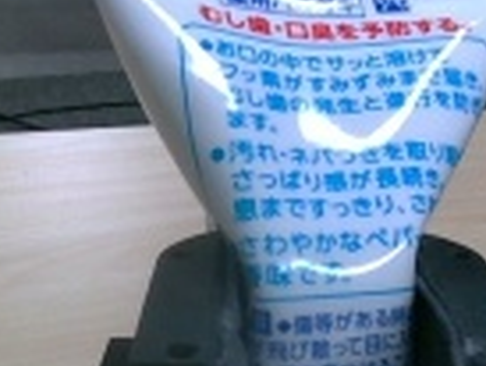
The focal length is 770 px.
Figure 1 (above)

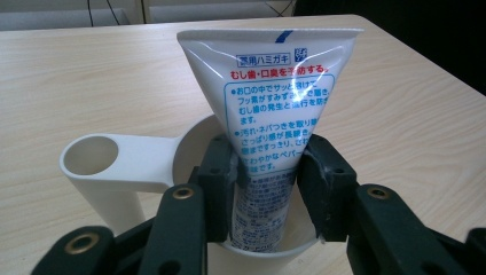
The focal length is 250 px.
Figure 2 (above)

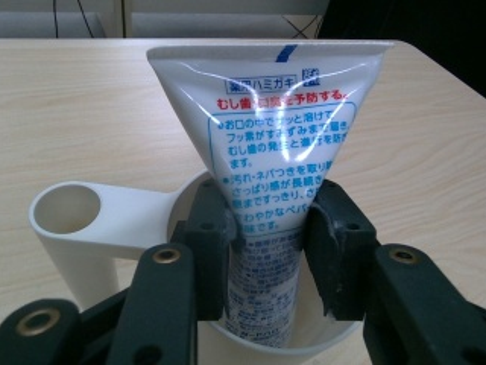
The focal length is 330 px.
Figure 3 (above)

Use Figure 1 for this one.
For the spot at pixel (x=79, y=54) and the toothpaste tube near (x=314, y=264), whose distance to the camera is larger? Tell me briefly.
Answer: The spot at pixel (x=79, y=54), it's more distant.
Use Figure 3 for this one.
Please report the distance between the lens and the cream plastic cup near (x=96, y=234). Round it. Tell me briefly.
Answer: I'd say 10 centimeters.
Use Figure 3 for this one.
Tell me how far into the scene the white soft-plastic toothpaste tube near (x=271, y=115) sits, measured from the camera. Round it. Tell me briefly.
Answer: 7 centimeters, roughly.
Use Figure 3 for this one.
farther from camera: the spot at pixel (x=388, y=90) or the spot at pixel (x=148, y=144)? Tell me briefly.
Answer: Probably the spot at pixel (x=388, y=90).
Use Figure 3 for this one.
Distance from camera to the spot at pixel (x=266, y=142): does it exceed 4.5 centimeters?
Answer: Yes
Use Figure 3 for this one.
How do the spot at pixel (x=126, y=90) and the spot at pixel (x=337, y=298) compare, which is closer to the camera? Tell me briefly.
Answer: The spot at pixel (x=337, y=298) is closer to the camera.
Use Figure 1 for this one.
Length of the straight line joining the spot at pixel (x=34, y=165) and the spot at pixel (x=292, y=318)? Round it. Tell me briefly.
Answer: Somewhere around 36 centimeters.
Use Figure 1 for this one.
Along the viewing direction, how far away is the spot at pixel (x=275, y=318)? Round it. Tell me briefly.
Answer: Close to 9 centimeters.
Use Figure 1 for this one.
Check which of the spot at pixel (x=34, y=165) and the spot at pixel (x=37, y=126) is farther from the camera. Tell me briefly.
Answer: The spot at pixel (x=37, y=126) is deeper.
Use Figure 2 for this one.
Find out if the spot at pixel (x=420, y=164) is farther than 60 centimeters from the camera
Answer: No
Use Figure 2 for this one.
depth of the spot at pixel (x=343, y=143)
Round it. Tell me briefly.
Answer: The spot at pixel (x=343, y=143) sits about 27 centimeters away.
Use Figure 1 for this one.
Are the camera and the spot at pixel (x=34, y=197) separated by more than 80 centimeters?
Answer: No
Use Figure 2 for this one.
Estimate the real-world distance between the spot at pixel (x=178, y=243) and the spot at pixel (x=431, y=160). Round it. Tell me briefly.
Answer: 31 centimeters
